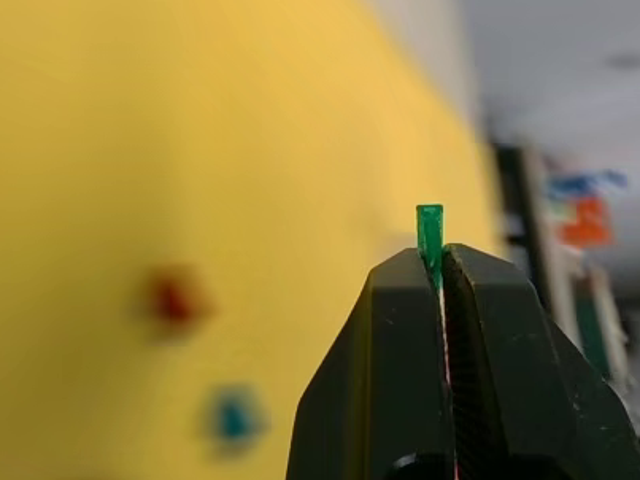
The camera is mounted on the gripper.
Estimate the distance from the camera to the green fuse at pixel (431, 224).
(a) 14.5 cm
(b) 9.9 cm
b
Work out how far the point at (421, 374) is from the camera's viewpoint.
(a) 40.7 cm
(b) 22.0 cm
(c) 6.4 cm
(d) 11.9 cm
c
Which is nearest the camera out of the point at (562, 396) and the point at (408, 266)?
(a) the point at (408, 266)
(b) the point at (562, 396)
b
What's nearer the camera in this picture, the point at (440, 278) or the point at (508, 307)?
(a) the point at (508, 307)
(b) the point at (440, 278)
a
